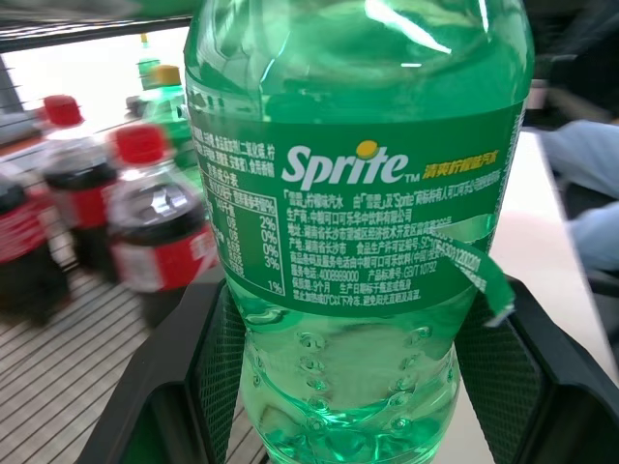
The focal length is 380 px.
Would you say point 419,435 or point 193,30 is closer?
point 193,30

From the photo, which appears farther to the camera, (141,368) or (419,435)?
(419,435)

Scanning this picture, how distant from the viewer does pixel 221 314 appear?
2.94 inches

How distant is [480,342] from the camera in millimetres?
77

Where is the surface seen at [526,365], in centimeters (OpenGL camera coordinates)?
(3.6, -2.2, -6.2)

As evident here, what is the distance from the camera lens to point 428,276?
0.202 feet

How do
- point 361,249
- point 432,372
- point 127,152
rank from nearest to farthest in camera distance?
point 361,249, point 432,372, point 127,152

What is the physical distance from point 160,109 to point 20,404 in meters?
0.261

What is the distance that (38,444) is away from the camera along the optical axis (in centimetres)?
22.5

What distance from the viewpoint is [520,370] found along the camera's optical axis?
63mm

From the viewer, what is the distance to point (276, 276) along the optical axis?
6.3 centimetres

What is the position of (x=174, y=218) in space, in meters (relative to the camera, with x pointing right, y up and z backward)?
(-0.079, 0.009, -0.226)

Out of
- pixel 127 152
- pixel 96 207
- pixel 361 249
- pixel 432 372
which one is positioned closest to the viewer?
pixel 361 249

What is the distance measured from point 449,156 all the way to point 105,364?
29.3 centimetres

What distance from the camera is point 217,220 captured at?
67mm

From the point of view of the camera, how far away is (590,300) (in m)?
0.319

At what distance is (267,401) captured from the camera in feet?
0.288

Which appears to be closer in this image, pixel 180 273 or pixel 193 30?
pixel 193 30

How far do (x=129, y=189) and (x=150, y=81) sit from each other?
183mm

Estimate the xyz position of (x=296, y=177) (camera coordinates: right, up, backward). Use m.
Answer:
(-0.002, 0.008, -0.054)
